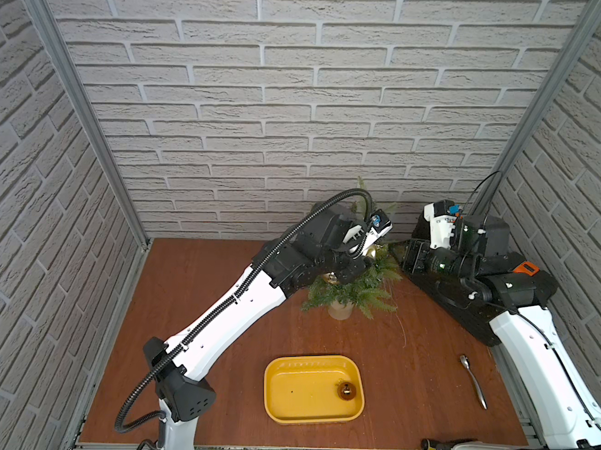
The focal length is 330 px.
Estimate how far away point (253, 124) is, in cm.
93.2
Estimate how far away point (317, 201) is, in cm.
114.7
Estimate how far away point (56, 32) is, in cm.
74.9
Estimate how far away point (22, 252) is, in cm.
69.0
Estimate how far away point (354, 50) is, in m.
0.785
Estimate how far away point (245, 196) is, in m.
1.120
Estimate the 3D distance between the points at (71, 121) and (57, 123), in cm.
6.3
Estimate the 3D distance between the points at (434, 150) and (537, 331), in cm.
71.3
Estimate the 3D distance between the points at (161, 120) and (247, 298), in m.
0.707
